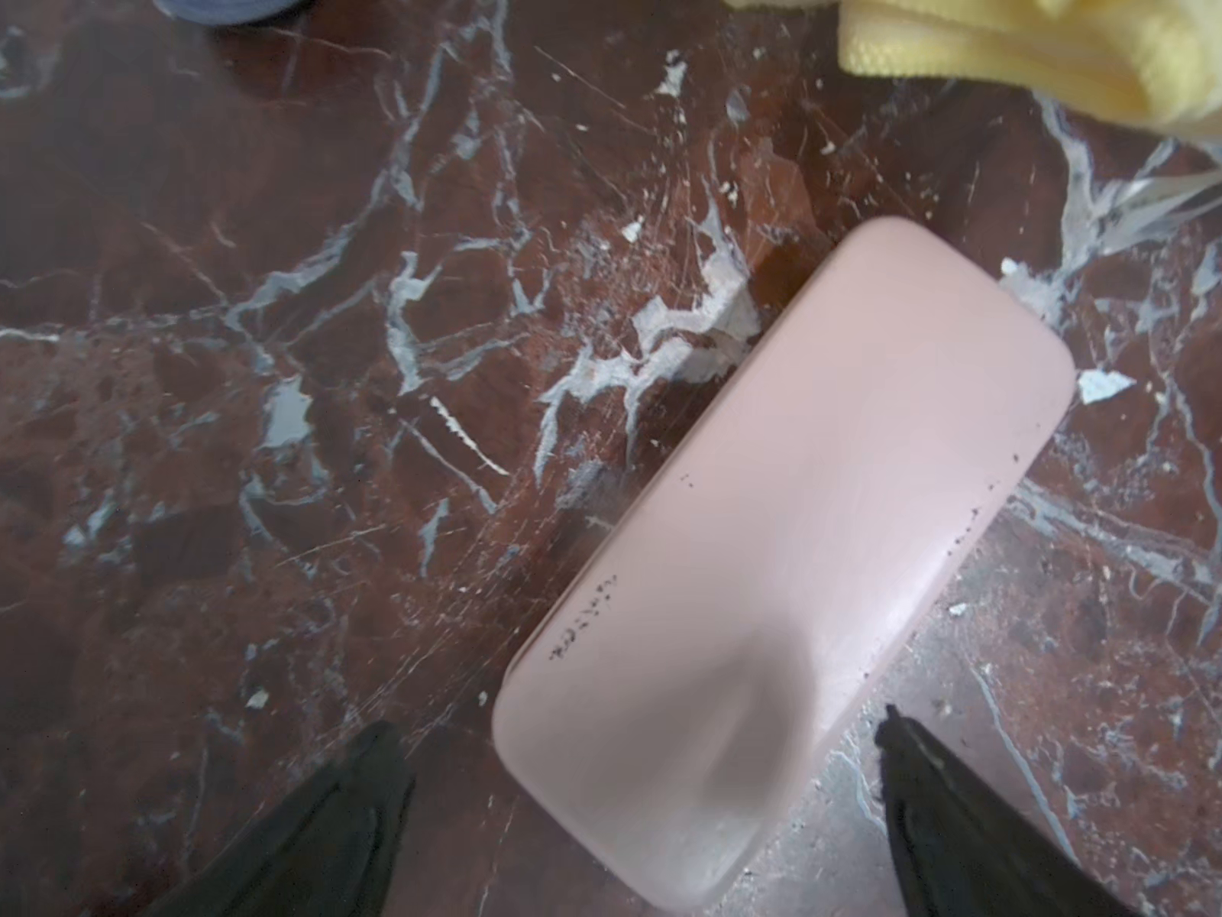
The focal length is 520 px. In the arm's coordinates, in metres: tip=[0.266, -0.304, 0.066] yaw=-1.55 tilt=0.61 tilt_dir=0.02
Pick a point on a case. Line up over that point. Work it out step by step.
Case: at (780, 516)
Where the gripper would land: (641, 704)
Error right in the image ~ 0.034 m
Error up in the image ~ 0.040 m
Image right, in the arm's axes = (cos(yaw), sin(yaw)) = (cos(-1.55), sin(-1.55)) = (0.021, -1.000)
Image up, in the arm's axes = (-sin(yaw), cos(yaw)) = (1.000, 0.021)
Move = error right * image right + error up * image up = 0.034 * (0.021, -1.000) + 0.040 * (1.000, 0.021) = (0.041, -0.033) m
Goal = tip + move = (0.266, -0.304) + (0.041, -0.033) = (0.307, -0.337) m
Length of the move = sqrt(0.041**2 + (-0.033)**2) = 0.053 m
Lined up already (within 0.02 m)? 0.053 >= 0.02, so no
